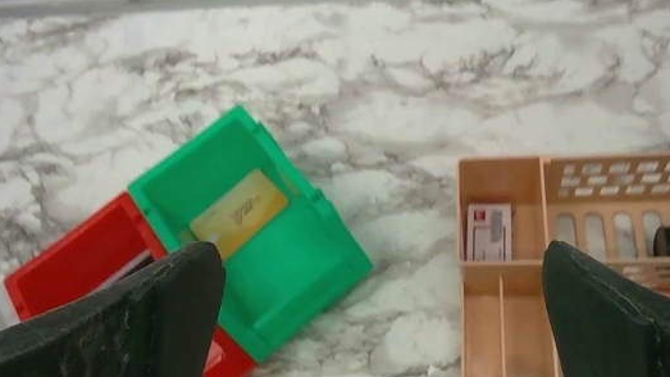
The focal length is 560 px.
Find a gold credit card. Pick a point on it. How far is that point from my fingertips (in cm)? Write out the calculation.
Where the fingertips would meet: pixel (379, 253), depth ≈ 14.9 cm
Gold credit card: pixel (238, 214), depth ≈ 52.4 cm
Forward = object depth - fingertip depth = 52.4 - 14.9 = 37.5 cm
Right of the fingertips ≈ -14.6 cm
Down from the fingertips ≈ 1.2 cm
Straight-line distance = √(forward² + right² + down²) = √(37.5² + (-14.6)² + 1.2²) = 40.3 cm
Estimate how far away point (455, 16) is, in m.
0.599
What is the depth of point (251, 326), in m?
0.457
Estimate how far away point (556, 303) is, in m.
0.135
